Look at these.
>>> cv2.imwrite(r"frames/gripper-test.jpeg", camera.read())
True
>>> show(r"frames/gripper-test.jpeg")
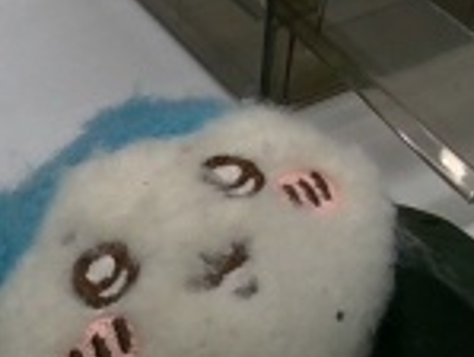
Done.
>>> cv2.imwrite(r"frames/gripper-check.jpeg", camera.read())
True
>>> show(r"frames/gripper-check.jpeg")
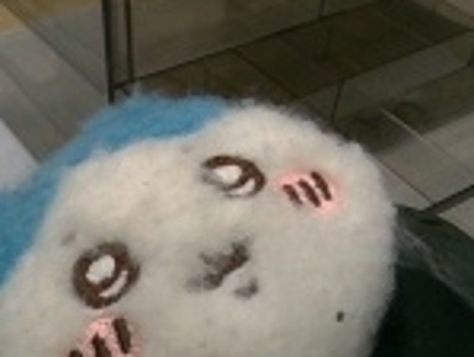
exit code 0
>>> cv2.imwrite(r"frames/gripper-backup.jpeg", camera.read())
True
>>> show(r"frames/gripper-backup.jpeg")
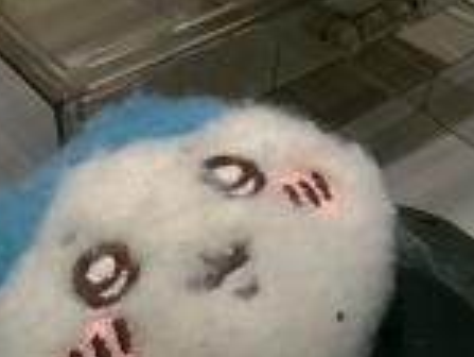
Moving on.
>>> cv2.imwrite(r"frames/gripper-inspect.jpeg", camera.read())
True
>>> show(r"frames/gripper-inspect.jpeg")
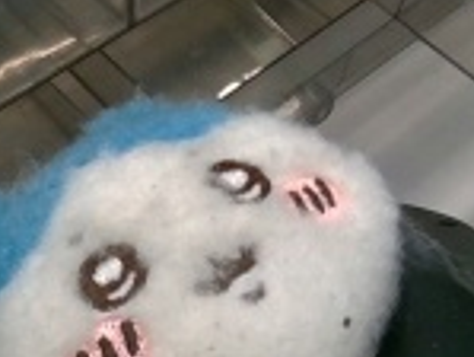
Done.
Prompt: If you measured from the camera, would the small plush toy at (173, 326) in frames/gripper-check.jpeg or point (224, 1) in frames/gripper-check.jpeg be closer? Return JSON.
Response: {"estimate": "small plush toy at (173, 326) in frames/gripper-check.jpeg"}

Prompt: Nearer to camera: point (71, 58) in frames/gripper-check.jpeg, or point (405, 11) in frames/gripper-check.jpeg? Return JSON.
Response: {"estimate": "point (71, 58) in frames/gripper-check.jpeg"}

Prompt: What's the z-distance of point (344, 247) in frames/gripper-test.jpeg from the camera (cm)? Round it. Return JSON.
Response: {"estimate_cm": 9}

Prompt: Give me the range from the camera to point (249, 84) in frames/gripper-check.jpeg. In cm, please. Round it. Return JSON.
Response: {"estimate_cm": 23}

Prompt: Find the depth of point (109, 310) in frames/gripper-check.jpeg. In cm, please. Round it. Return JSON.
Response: {"estimate_cm": 8}

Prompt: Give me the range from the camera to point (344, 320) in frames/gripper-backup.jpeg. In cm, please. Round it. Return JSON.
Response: {"estimate_cm": 9}

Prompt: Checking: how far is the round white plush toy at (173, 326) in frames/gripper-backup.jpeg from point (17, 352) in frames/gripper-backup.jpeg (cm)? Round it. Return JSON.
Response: {"estimate_cm": 2}

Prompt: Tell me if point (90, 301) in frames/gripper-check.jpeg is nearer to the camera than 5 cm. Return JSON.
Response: {"estimate": false}

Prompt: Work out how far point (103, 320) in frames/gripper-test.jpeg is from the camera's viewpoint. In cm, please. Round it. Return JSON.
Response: {"estimate_cm": 8}

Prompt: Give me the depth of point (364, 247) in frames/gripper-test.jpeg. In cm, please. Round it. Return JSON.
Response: {"estimate_cm": 9}

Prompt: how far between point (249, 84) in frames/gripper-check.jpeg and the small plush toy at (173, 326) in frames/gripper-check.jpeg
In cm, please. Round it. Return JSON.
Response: {"estimate_cm": 16}

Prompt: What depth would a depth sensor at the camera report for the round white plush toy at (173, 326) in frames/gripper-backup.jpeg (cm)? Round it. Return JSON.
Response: {"estimate_cm": 8}

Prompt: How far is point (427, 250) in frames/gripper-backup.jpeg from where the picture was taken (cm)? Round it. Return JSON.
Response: {"estimate_cm": 9}

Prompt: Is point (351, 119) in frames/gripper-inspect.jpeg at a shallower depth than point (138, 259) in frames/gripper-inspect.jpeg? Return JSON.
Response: {"estimate": false}

